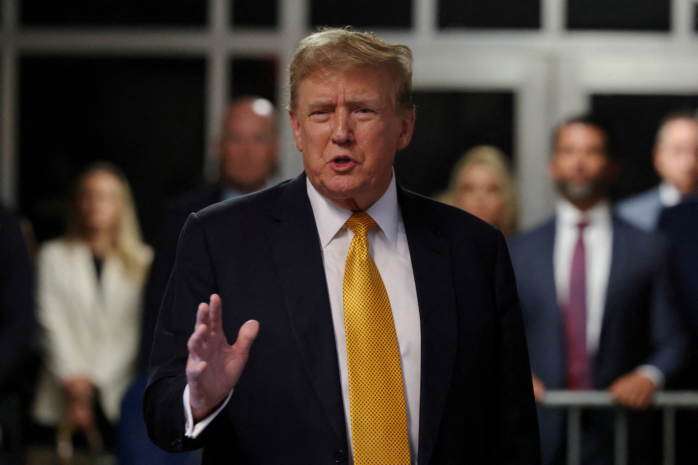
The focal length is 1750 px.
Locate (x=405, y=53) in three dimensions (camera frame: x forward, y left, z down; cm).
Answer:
(336, -11, -34)

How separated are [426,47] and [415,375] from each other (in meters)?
8.53

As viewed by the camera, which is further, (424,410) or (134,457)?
(134,457)

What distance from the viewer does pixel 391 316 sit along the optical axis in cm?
335

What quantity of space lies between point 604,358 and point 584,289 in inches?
12.0

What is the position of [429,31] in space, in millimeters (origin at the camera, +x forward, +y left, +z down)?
(11766, -543, -1356)

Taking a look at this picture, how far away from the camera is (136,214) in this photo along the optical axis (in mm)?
11594

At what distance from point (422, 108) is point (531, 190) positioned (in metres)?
0.89

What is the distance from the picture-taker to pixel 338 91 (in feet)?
10.5

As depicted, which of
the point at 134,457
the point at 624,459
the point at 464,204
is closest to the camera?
the point at 134,457

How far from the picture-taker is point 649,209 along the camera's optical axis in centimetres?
900

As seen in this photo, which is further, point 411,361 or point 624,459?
point 624,459

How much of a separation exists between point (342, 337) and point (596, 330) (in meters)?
3.84

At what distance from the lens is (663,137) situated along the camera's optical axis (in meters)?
8.84

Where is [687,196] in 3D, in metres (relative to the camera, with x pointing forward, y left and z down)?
(8.65, -1.67, -0.18)

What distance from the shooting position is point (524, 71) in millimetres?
11562

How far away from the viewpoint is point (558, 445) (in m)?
6.97

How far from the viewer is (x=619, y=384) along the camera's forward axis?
693 centimetres

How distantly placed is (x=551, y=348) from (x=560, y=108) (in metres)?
4.84

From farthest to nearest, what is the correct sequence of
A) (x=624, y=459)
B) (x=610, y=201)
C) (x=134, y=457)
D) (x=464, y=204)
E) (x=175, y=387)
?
(x=610, y=201) → (x=464, y=204) → (x=624, y=459) → (x=134, y=457) → (x=175, y=387)

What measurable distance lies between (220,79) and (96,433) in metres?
3.90

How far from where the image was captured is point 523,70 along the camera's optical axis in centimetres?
1156

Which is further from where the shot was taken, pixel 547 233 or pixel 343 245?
pixel 547 233
